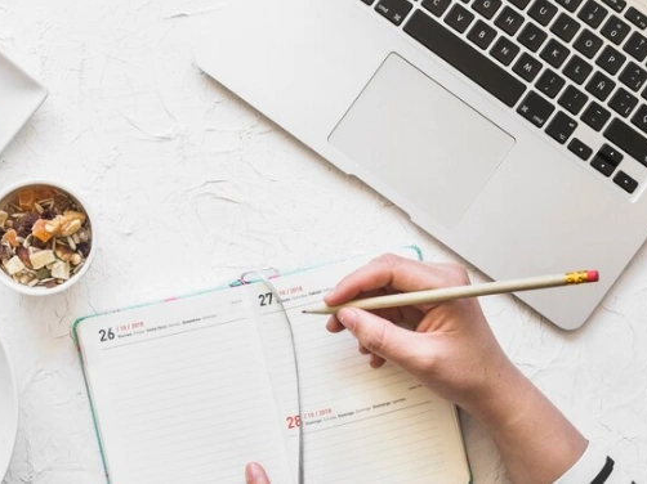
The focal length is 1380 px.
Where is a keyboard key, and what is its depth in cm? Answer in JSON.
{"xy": [464, 58], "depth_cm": 91.8}
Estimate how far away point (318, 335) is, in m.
0.932
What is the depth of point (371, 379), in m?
0.932
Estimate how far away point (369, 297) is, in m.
0.900
